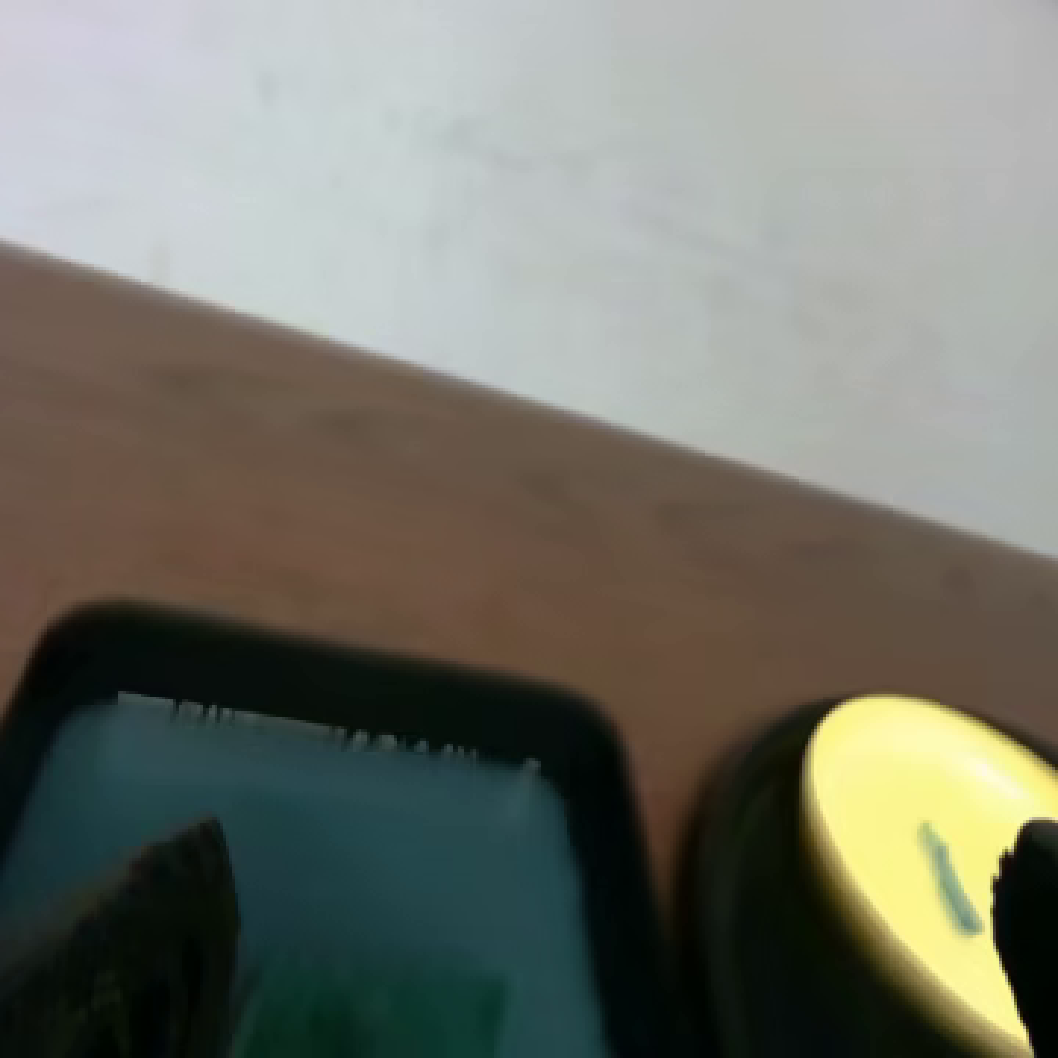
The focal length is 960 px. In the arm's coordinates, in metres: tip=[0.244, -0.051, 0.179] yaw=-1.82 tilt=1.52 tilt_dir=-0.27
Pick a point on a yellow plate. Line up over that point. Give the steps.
Yellow plate: pixel (927, 789)
Where the gripper would land: below the picture
Gap right in the picture ≈ 0.234 m
Gap up in the picture ≈ 0.262 m
Picture right, in the arm's axes = (cos(yaw), sin(yaw)) = (cos(-1.82), sin(-1.82)) = (-0.247, -0.969)
Picture up, in the arm's axes = (-sin(yaw), cos(yaw)) = (0.969, -0.247)
Move = gap right × picture right + gap up × picture up = 0.234 × (-0.247, -0.969) + 0.262 × (0.969, -0.247) = (0.196, -0.291) m
Target = tip + move = (0.244, -0.051) + (0.196, -0.291) = (0.440, -0.342) m
Distance to move = √(0.196² + (-0.291)²) = 0.351 m
Lined up already (within 0.02 m)? 0.351 ≥ 0.02, so no
